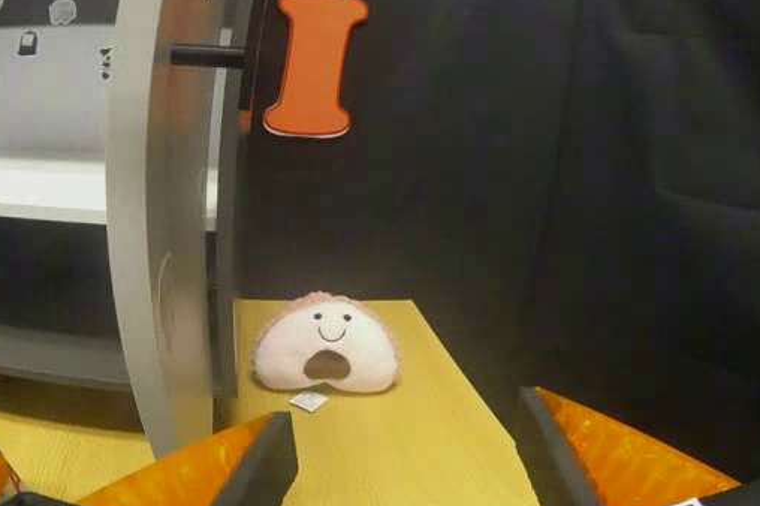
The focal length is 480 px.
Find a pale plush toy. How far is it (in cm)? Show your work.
Position in the image: (328, 349)
Opposite edges: (258, 339), (395, 345)
Apparent size = √((395 − 258)² + (345 − 339)²) = 137 px
Real size ≈ 20.3 cm
Depth = focal length × real size / apparent size = 480 × 20.3 / 137 = 71.1 cm
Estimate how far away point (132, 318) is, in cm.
16.5
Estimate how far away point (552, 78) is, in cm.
101.6
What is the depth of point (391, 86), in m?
0.928
